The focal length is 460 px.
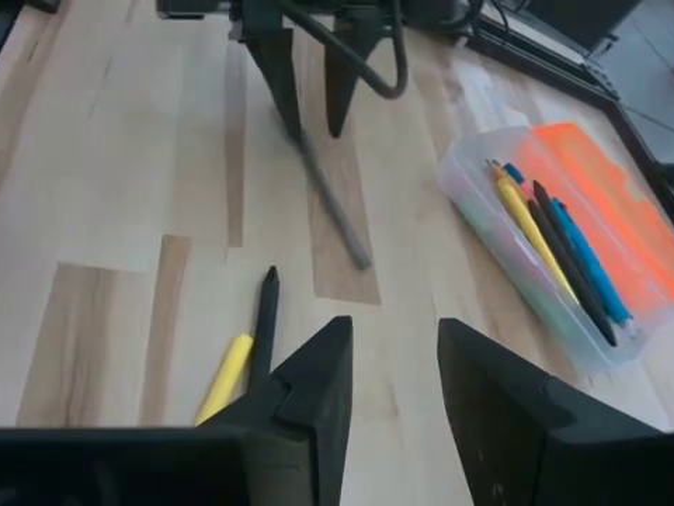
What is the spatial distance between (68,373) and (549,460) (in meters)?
0.199

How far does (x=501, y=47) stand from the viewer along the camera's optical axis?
60.2 centimetres

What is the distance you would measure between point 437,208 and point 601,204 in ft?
0.794

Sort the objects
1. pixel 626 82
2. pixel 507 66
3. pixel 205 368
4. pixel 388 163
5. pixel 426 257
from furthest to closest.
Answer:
1. pixel 626 82
2. pixel 507 66
3. pixel 388 163
4. pixel 426 257
5. pixel 205 368

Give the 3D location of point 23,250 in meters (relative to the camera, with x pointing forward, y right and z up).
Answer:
(0.214, -0.144, 0.001)

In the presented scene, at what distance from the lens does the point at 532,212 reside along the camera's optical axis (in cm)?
40.7

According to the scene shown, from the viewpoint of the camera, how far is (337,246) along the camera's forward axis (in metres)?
0.302

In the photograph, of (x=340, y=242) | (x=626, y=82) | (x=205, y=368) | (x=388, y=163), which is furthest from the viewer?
(x=626, y=82)

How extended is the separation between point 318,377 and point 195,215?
212 millimetres

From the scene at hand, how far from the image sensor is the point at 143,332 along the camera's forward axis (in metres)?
0.218

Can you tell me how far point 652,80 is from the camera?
159.00 inches

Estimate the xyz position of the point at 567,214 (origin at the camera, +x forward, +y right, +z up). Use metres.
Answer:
(0.419, 0.217, 0.036)

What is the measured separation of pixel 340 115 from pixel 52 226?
18.9 centimetres

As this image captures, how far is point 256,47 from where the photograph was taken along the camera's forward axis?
28.5cm

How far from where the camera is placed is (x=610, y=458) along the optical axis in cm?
4.5

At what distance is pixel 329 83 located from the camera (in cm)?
32.0

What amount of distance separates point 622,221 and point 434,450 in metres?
0.392

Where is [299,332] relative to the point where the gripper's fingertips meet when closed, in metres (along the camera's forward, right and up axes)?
(0.146, -0.035, -0.025)

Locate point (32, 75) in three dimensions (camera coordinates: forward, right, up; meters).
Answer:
(0.270, -0.175, 0.103)

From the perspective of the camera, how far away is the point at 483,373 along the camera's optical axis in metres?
0.076

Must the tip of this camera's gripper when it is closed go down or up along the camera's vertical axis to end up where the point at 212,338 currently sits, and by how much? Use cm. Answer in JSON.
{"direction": "down", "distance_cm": 2.3}

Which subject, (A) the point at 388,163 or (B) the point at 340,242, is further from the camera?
(A) the point at 388,163

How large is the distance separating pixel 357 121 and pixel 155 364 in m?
0.262

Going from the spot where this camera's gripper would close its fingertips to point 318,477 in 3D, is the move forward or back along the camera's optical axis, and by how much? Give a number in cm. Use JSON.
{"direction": "back", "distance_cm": 4.7}

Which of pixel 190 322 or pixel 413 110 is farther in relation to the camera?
pixel 413 110

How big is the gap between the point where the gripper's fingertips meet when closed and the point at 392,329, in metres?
0.179
